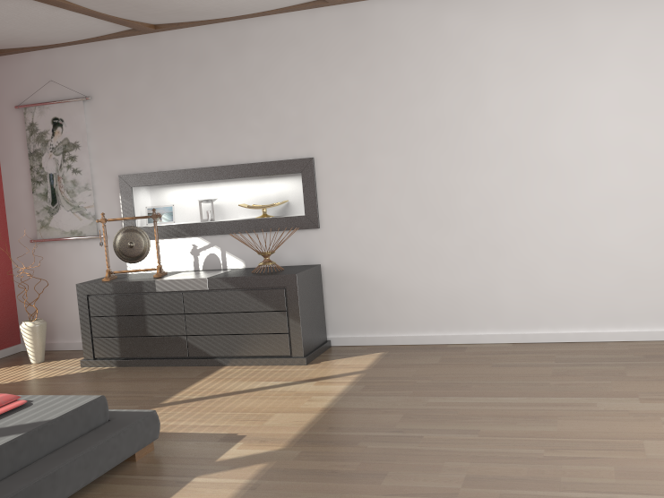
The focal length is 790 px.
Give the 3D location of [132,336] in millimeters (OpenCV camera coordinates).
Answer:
(-1413, 618, 5645)

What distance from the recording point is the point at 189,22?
5530 mm

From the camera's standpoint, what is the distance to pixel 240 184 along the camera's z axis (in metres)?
6.15

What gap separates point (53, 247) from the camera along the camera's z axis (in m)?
6.43

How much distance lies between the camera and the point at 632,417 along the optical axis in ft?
12.0

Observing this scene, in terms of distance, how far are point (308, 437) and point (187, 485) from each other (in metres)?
0.68

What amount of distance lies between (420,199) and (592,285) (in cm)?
127

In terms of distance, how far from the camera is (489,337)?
541cm

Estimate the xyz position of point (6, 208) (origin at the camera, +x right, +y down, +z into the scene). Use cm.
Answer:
(-266, -33, 653)

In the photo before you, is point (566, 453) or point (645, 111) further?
point (645, 111)

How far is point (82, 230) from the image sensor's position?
6.31 meters

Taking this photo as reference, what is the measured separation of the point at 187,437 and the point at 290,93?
8.92ft

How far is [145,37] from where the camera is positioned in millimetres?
5978

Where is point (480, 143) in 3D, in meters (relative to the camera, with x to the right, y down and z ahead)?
(1.00, -0.71, 5.31)

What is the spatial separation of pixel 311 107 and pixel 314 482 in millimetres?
3117

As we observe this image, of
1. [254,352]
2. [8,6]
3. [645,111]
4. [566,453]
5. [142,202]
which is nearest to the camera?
[566,453]

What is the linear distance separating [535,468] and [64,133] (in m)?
4.62

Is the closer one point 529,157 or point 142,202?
point 529,157

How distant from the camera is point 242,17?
5.45 metres

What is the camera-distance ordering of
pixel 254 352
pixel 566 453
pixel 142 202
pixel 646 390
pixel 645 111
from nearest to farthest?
1. pixel 566 453
2. pixel 646 390
3. pixel 645 111
4. pixel 254 352
5. pixel 142 202

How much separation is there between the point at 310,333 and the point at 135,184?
188 cm

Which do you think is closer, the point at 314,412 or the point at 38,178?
the point at 314,412

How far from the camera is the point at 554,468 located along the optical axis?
313 cm
